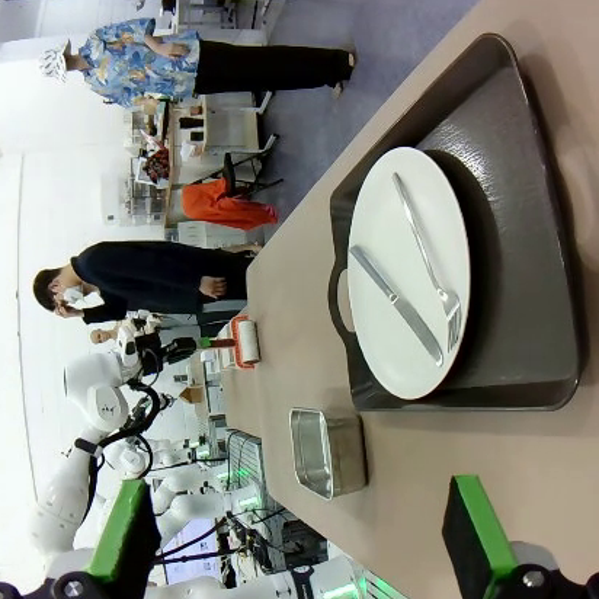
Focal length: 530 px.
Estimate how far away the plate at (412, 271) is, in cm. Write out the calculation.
True size ~ 25.6 cm
Edge pixels: (409, 147), (409, 399)
Size in pixels = 399 - 147 = 252 px
Depth = focal length * true size / size in pixels = 530 * 25.6 / 252 = 53.8 cm
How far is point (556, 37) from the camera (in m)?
0.31
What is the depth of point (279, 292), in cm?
106.5
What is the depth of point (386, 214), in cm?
57.1
